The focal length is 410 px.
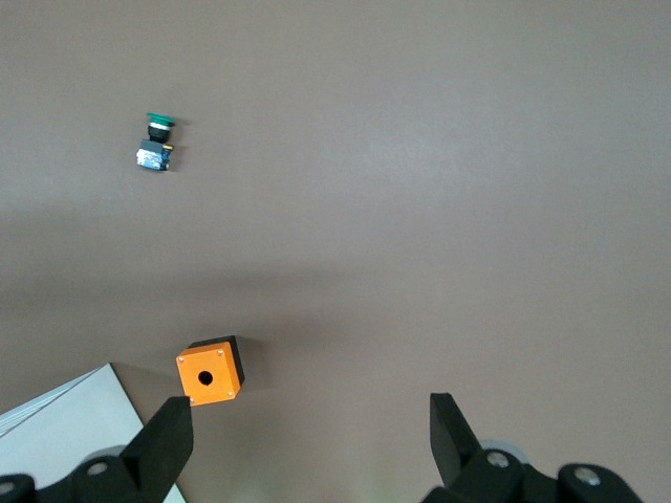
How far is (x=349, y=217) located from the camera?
619 millimetres

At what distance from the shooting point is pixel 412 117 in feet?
1.964

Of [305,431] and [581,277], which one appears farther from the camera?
[305,431]

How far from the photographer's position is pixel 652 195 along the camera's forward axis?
602 millimetres

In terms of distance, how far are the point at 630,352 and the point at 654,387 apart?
7.1 cm

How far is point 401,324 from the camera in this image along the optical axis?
2.090 feet

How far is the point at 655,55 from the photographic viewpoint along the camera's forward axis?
0.578 meters

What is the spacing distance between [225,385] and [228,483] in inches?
8.50

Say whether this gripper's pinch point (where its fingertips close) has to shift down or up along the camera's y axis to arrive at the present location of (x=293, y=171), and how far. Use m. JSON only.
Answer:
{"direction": "up", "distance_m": 0.183}

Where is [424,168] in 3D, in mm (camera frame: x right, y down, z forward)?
(129, -127, 607)

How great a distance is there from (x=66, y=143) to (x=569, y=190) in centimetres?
76.7

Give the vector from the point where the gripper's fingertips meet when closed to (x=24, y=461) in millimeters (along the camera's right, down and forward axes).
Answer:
(-337, 172, 284)

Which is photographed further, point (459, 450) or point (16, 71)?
point (16, 71)

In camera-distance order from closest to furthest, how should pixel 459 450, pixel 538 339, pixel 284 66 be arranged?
pixel 459 450, pixel 284 66, pixel 538 339

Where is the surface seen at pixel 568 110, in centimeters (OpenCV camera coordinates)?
(33.9, -21.0, 59.1)

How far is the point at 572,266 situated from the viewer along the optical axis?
0.619 metres

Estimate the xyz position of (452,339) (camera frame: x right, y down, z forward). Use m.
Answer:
(0.180, 0.135, 0.638)

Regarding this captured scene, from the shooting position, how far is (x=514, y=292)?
0.626 meters

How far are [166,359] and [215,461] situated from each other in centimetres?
19.2

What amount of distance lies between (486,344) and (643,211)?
30.8 centimetres

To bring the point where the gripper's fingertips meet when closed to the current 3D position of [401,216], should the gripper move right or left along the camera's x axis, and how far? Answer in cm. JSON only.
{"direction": "right", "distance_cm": 10.6}

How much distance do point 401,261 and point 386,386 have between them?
0.667 ft

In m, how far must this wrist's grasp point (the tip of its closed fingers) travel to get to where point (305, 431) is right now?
0.552

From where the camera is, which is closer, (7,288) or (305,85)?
(305,85)

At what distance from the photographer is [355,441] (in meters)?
0.663

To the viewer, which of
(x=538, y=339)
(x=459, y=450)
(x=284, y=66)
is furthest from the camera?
(x=538, y=339)

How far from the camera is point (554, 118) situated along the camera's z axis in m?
0.593
